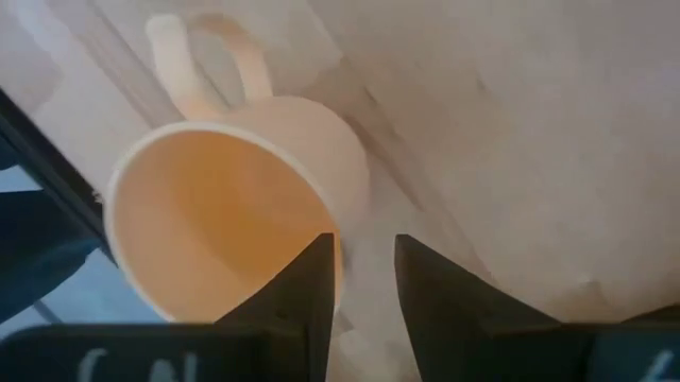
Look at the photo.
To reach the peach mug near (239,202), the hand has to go left.
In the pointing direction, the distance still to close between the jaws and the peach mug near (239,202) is 6.7 cm.
